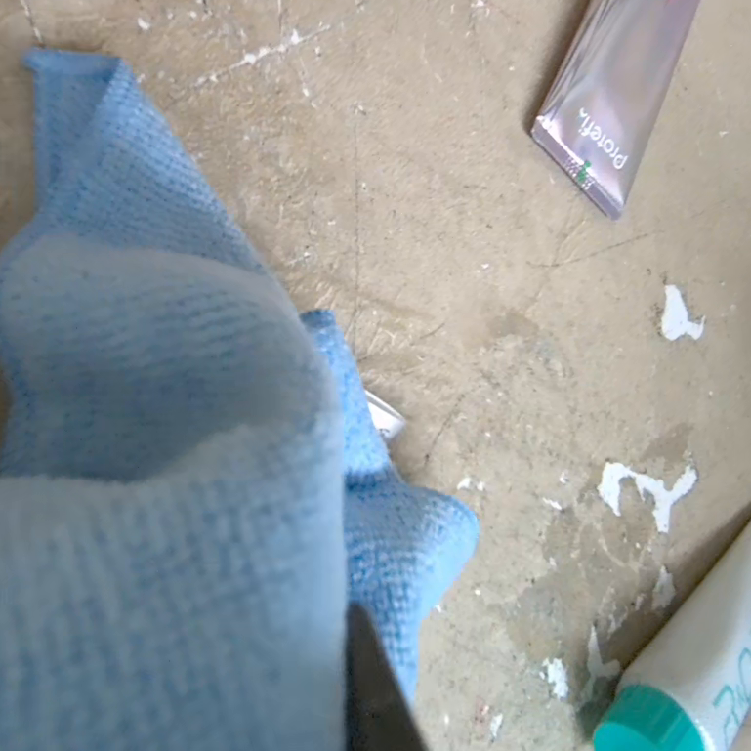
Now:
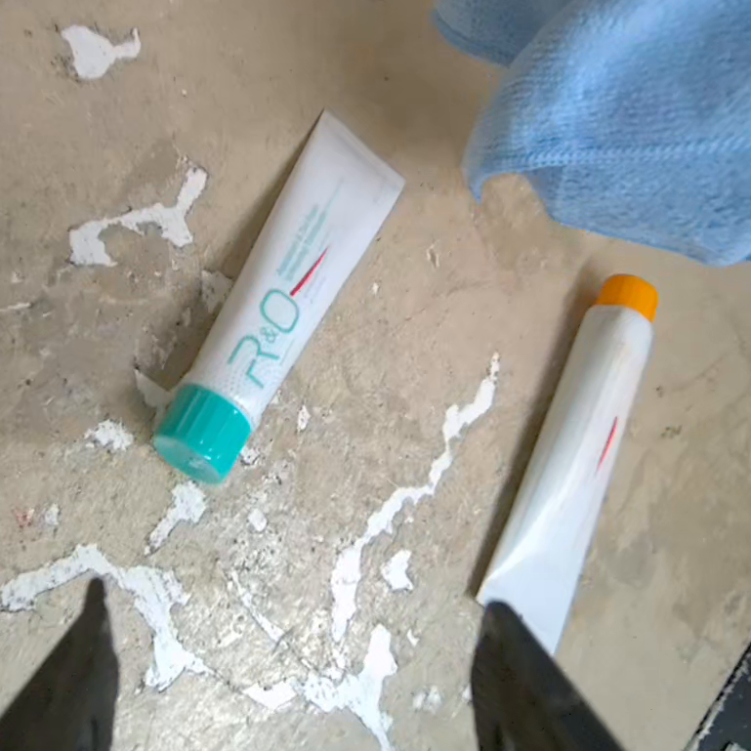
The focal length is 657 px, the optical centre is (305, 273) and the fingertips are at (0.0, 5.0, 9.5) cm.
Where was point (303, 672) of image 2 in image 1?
out of view
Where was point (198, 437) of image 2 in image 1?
out of view
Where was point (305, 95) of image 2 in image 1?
out of view
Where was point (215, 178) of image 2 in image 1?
[699, 485]
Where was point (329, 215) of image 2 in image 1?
out of view
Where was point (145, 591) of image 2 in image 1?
out of view
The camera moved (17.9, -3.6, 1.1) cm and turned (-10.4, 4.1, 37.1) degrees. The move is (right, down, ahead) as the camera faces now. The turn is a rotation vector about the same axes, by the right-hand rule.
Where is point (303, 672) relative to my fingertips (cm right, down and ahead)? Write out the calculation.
In image 1: out of view, so can't triangulate
Estimated depth ~ 23.7 cm
Right of the camera ~ -0.1 cm
Down from the camera ~ 13.5 cm
From the fingertips = (right, down, depth) - fingertips = (-0.1, 13.5, 23.7) - (0.0, 5.0, 9.5) = (-0.1, 8.5, 14.2) cm
Between the fingers? no
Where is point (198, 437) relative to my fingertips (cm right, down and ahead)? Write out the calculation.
In image 1: out of view, so can't triangulate
Estimated depth ~ 20.7 cm
Right of the camera ~ -3.4 cm
Down from the camera ~ 4.8 cm
From the fingertips = (right, down, depth) - fingertips = (-3.4, 4.8, 20.7) - (0.0, 5.0, 9.5) = (-3.4, -0.2, 11.2) cm
Between the fingers? no
